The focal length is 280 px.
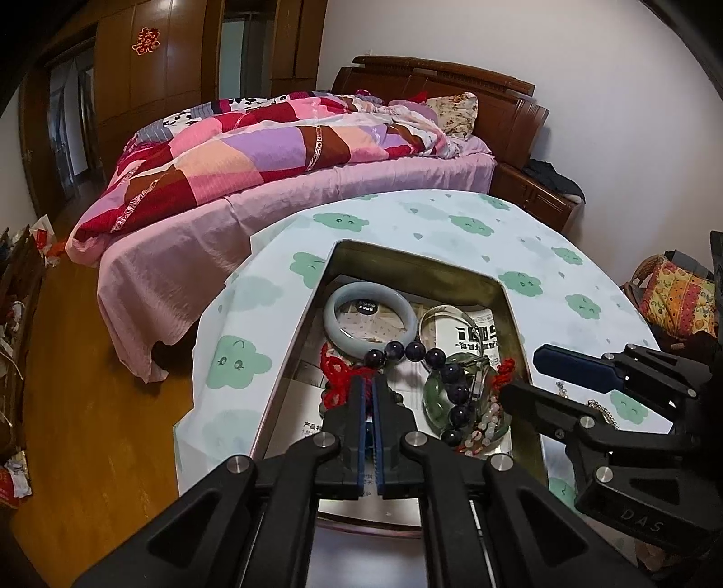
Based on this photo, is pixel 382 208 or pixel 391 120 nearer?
pixel 382 208

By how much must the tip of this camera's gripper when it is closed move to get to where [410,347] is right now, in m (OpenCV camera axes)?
(0.030, -0.012, 0.046)

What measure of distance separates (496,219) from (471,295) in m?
0.23

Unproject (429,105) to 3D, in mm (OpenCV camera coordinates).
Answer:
(425, -1353, 1423)

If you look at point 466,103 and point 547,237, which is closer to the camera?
point 547,237

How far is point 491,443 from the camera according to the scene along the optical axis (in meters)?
0.15

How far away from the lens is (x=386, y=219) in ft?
1.11

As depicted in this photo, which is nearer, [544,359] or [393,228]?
[544,359]

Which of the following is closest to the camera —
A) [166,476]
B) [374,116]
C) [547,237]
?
[547,237]

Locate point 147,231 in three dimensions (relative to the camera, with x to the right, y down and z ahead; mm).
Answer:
(-543, -201, 515)

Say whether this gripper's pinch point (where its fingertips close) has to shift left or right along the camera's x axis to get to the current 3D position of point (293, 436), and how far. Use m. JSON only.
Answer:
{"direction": "left", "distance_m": 0.041}

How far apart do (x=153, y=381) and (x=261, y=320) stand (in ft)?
2.83

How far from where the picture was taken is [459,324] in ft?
0.78

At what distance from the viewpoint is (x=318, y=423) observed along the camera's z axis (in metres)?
0.15

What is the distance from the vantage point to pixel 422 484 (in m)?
0.06

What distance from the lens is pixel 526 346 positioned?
9.20 inches

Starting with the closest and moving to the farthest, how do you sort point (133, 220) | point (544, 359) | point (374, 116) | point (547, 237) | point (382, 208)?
point (544, 359), point (382, 208), point (547, 237), point (133, 220), point (374, 116)

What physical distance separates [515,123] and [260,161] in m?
1.52

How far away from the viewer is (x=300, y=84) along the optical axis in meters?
2.42

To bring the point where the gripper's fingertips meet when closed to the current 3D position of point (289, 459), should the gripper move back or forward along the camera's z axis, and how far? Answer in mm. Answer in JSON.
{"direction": "back", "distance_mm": 63}

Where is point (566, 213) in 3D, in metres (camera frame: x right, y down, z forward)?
(1.097, -0.533, 1.147)

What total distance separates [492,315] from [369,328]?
111mm

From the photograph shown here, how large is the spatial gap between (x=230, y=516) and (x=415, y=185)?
3.829 ft

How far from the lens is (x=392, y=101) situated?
4.569ft

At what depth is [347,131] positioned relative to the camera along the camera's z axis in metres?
0.91

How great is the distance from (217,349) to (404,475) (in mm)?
170

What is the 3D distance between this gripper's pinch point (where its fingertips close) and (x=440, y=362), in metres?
0.06
